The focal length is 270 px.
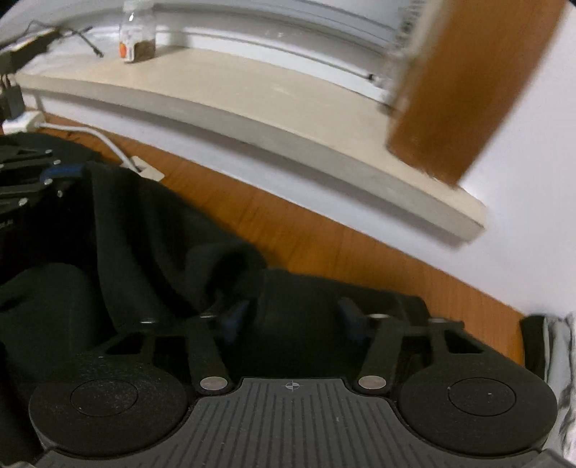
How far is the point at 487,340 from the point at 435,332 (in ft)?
0.943

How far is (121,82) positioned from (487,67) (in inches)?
12.55

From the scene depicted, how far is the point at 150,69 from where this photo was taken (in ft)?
0.719

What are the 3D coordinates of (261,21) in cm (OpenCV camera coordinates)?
(-3.8, -25.3, 22.9)

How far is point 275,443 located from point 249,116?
0.676 feet

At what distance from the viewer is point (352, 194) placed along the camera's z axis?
264 mm

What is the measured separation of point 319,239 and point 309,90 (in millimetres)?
156

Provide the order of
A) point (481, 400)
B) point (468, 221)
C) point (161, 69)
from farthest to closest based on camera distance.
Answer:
1. point (161, 69)
2. point (468, 221)
3. point (481, 400)

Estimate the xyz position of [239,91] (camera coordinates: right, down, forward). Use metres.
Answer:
(-0.050, -0.136, 0.211)

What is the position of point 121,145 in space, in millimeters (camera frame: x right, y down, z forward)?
(-238, -134, 297)

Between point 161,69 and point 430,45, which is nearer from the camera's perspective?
point 430,45

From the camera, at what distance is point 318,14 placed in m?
0.192

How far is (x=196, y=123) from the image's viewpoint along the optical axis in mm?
208

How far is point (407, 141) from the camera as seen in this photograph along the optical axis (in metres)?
0.189

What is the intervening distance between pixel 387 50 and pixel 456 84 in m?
0.096

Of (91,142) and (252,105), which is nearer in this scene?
(252,105)

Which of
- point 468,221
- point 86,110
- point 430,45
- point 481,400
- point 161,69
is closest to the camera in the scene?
point 481,400

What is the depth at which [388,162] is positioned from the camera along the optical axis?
0.639 ft

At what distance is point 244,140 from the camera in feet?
0.686

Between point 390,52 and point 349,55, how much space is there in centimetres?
6.3

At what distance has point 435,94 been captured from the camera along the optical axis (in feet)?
0.499

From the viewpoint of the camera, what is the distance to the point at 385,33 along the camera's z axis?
0.185 metres
